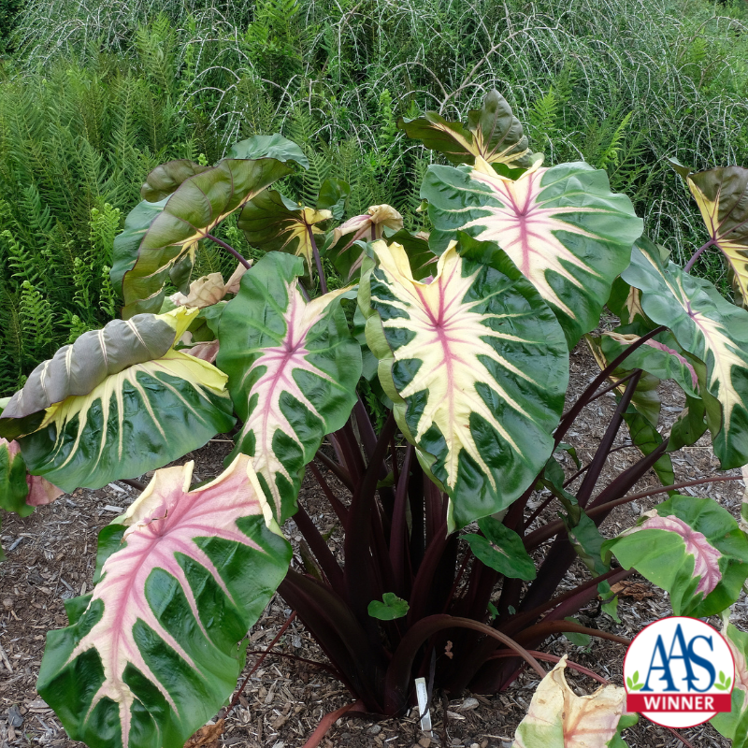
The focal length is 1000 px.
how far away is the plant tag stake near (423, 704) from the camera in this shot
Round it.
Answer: 1.8 m
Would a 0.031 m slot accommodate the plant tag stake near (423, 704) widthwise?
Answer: yes
